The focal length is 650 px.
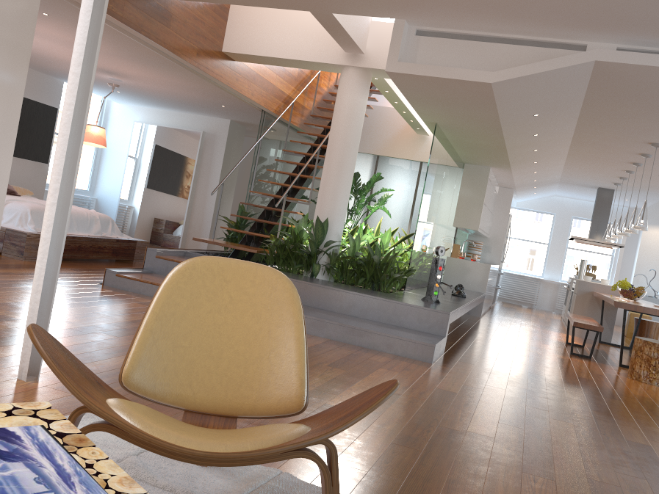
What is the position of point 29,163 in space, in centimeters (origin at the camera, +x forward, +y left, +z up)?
(961, 439, 122)

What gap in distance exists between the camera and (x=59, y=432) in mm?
996

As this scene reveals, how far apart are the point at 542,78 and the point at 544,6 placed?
0.78m

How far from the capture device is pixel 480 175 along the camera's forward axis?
987 cm

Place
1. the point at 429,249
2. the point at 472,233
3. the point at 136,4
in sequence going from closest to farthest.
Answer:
the point at 136,4
the point at 429,249
the point at 472,233

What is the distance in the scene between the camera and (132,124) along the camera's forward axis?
440 inches

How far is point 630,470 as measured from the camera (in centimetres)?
318

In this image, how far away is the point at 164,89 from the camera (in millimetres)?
8883

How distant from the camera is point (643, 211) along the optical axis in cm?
731

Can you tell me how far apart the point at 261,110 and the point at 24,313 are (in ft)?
16.8

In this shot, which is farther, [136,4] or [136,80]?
[136,80]

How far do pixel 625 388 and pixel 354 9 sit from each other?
3.99m

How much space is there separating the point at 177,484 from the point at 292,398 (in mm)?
471

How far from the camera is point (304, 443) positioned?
151 cm

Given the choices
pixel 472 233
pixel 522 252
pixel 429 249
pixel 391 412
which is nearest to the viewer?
pixel 391 412

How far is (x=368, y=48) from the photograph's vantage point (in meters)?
6.60

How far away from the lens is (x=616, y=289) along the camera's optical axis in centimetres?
858

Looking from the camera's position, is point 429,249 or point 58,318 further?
point 429,249

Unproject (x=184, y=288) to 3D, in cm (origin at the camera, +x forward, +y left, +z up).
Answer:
(209, 46, -13)

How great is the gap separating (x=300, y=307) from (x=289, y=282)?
0.10 meters

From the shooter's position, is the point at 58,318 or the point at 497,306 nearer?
the point at 58,318

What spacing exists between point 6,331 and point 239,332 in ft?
7.23

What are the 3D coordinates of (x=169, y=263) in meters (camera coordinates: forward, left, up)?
(6.52, 1.59, -0.17)
